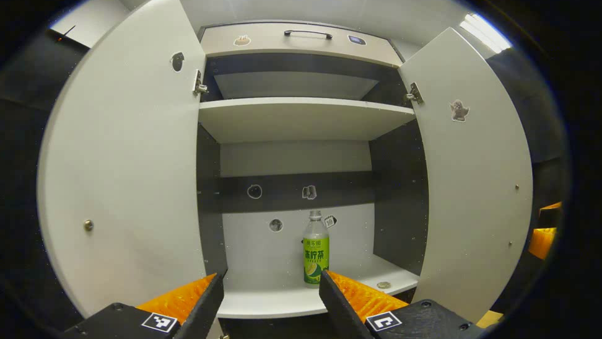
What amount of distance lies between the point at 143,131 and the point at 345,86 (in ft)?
1.736

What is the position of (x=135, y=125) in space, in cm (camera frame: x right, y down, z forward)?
(-16.3, -5.7, 14.6)

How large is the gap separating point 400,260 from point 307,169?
36.7 cm

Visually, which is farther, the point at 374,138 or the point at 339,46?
the point at 374,138

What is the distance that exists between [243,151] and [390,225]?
1.459 ft

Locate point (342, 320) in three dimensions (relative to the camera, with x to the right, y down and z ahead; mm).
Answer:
(27, 93, 78)

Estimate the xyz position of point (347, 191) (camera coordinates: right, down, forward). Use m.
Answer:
(0.130, 0.067, 0.549)

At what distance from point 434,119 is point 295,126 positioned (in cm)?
30.4

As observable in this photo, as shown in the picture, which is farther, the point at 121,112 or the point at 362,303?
the point at 121,112

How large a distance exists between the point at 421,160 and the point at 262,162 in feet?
1.247

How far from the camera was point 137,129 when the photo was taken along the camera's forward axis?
0.496 feet

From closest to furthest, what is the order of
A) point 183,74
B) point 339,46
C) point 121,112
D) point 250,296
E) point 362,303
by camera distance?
point 362,303
point 121,112
point 183,74
point 250,296
point 339,46

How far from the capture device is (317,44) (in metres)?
0.369

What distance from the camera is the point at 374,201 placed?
56.7 cm

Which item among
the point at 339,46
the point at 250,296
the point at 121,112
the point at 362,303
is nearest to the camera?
the point at 362,303

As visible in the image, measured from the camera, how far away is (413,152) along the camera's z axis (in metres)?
0.392

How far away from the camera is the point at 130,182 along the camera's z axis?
5.50 inches

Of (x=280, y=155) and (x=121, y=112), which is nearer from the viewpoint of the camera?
(x=121, y=112)

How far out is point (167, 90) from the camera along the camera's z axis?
205 millimetres

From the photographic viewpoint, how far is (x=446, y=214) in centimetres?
28.5

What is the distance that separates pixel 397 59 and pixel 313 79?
0.830 ft

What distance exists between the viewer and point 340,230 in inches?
20.74

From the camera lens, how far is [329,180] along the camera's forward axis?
54.1cm
